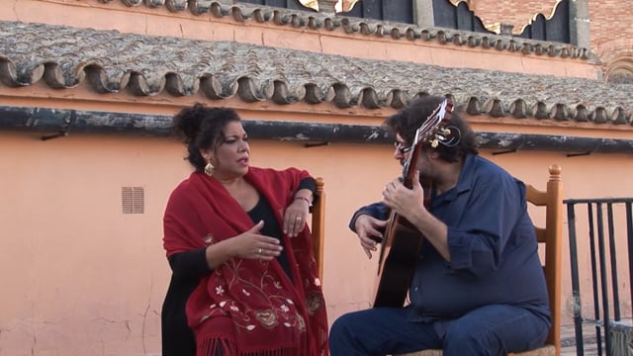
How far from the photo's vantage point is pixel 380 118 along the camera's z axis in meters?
7.75

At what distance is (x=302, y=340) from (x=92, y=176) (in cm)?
261

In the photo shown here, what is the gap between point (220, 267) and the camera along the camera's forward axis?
4078 millimetres

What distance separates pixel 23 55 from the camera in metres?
6.23

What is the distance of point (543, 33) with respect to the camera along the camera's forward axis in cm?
1434

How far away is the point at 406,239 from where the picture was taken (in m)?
3.90

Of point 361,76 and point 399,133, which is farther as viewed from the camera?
point 361,76

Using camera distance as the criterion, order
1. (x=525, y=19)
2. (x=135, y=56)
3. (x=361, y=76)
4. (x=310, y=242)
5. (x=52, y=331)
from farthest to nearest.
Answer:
(x=525, y=19)
(x=361, y=76)
(x=135, y=56)
(x=52, y=331)
(x=310, y=242)

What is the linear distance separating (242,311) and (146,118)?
2.60 metres

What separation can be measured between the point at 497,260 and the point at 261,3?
7.98m

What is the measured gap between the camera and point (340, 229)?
24.7ft

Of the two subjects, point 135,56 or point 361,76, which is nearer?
point 135,56

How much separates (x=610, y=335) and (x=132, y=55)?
3.81 m

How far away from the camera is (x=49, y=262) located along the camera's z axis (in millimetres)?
6055

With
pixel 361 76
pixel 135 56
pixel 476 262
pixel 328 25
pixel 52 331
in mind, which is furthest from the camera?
pixel 328 25

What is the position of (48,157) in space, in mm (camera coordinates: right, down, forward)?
(-1580, -120, 6141)

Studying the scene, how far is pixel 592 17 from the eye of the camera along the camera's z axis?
20.6 metres

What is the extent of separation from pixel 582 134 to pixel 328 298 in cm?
311

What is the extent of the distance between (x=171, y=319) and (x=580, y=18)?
11.5m

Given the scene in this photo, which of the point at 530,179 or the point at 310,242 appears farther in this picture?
the point at 530,179

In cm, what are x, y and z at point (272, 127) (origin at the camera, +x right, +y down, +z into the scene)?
(-29, -34, 692)

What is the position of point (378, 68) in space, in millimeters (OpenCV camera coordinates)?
(599, -1058, 10070)

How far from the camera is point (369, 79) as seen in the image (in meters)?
8.50
